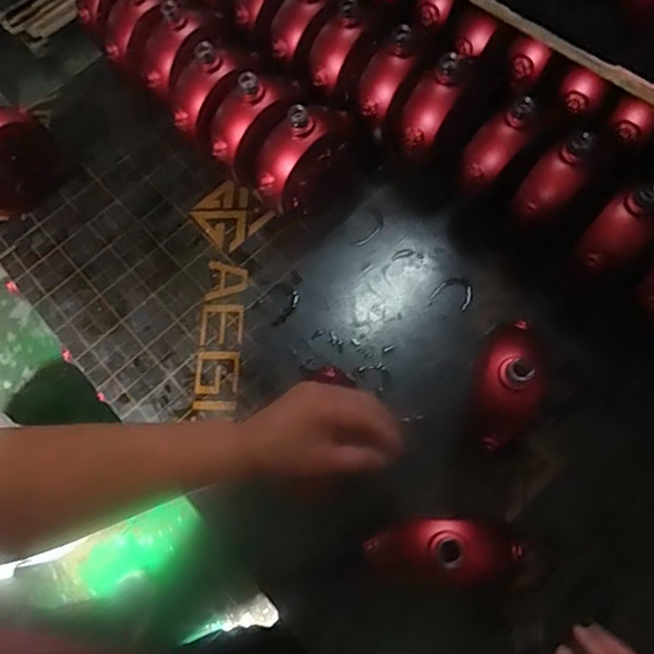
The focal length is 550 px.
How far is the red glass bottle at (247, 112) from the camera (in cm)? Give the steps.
Opposite edges: (266, 75), (214, 158)
Physical span ≈ 11.8 cm
Apparent span = sqrt((266 - 214)^2 + (158 - 75)^2) = 98 px
Depth = focal length * physical span / apparent span = 550 * 11.8 / 98 = 66.2 cm
